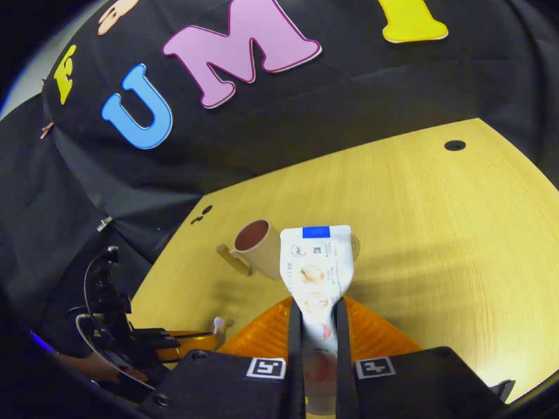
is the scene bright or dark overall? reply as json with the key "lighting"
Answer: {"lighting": "bright"}
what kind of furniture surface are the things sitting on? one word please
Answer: table
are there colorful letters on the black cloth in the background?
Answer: yes, there are big colorful letters on the black cloth.
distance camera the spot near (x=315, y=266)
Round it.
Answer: 13 cm
